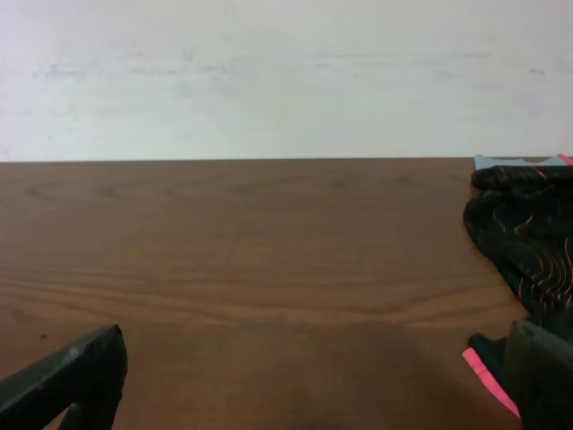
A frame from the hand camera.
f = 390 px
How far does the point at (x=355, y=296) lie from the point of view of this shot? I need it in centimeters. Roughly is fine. about 34 centimeters
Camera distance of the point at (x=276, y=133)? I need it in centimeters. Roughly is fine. about 59 centimeters
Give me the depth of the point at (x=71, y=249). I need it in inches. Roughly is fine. about 17 inches
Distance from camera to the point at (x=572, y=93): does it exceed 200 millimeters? yep
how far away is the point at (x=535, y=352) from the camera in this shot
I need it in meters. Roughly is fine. about 0.08 meters
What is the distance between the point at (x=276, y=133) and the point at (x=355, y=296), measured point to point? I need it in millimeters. about 332 millimeters
